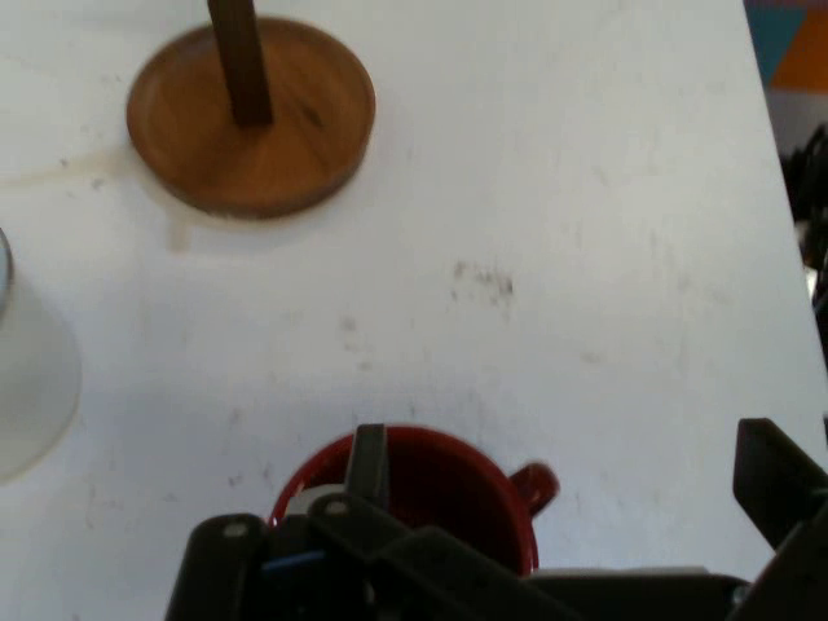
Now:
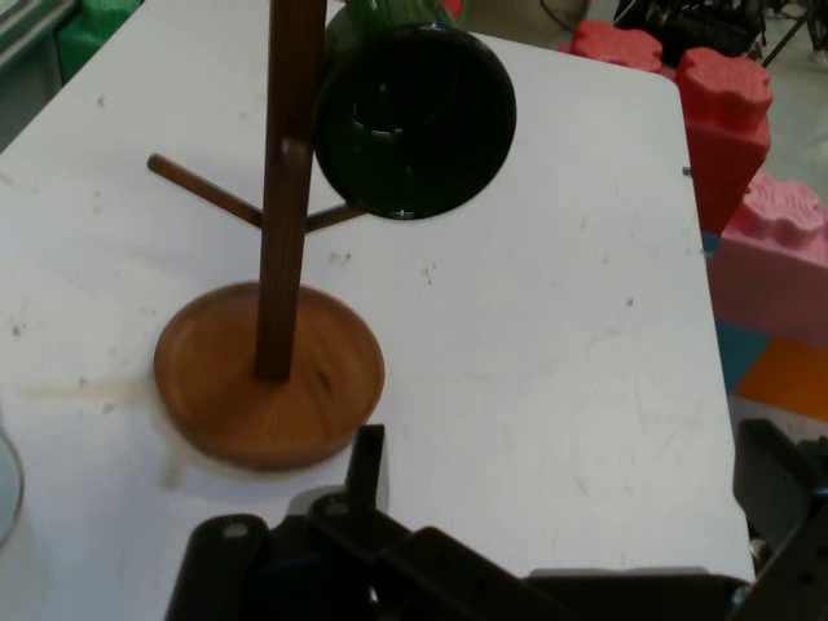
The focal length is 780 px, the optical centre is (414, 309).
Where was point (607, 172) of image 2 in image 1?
out of view
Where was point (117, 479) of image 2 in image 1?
[122, 251]
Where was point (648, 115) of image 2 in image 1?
out of view
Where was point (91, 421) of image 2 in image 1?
[81, 200]
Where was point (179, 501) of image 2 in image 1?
[190, 261]
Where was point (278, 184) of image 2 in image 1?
out of view
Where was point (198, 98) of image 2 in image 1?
out of view
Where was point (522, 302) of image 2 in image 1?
out of view
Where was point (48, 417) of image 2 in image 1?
[37, 204]
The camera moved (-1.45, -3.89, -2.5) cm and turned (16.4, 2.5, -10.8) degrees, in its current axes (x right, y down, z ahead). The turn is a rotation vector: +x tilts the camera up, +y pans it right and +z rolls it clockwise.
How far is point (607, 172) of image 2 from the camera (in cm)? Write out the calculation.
In image 1: out of view, so can't triangulate
Depth ~ 76.3 cm
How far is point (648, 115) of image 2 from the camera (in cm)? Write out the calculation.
In image 1: out of view, so can't triangulate
Depth ~ 84.9 cm
